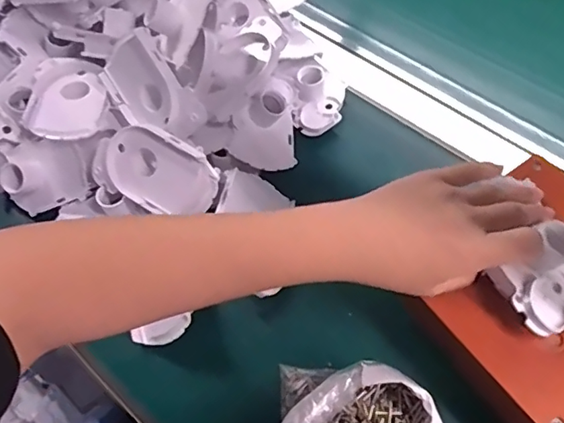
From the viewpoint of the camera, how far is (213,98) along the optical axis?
0.46 metres

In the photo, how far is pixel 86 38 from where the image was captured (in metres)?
0.48

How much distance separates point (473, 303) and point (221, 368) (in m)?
0.20

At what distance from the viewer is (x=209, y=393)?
407 millimetres

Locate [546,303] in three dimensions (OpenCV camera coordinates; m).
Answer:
(0.166, 0.058, 0.321)

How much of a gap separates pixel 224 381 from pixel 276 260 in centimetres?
14.3

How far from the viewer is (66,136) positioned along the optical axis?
447 millimetres

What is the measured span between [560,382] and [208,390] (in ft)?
0.81

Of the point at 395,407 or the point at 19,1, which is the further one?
the point at 19,1

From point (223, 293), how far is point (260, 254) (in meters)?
0.03

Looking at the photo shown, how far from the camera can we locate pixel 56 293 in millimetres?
290

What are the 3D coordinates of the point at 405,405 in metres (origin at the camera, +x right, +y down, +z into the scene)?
(0.082, 0.128, 0.345)

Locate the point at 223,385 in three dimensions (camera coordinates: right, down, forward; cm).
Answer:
(-4.5, 13.3, 40.7)

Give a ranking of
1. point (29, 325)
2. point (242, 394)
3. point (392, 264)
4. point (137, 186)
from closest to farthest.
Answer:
point (29, 325) → point (392, 264) → point (242, 394) → point (137, 186)

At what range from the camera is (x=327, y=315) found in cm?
41.4

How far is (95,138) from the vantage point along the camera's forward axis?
455 mm

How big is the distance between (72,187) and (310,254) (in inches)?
9.96

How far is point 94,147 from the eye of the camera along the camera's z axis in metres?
0.46

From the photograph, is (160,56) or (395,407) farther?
(160,56)

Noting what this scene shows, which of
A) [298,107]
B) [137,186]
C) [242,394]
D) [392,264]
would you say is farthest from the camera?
[298,107]

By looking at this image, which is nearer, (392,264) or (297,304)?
(392,264)

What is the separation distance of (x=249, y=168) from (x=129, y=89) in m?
0.12

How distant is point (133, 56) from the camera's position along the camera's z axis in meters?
0.45
